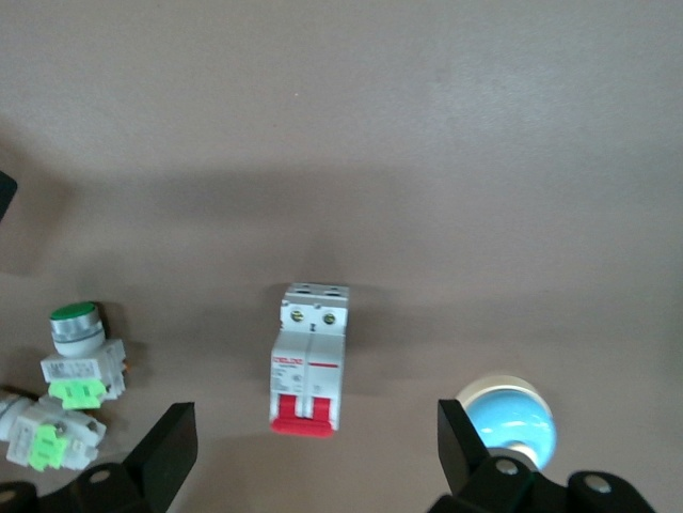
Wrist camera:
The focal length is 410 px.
Prompt: Let's figure out how wide the circuit breaker is. (Unit: cm) Round it. Leave out the unit.
Response: 4

Prompt: Tell me how long the circuit breaker is, end to end. (Unit: cm) Round it. Leave out the unit.
Response: 9

Prompt: Based on this photo, what's the distance between the circuit breaker at (311, 358) and the blue dome at (513, 418) (cm)? Round it. Leave out the unit.
Response: 14

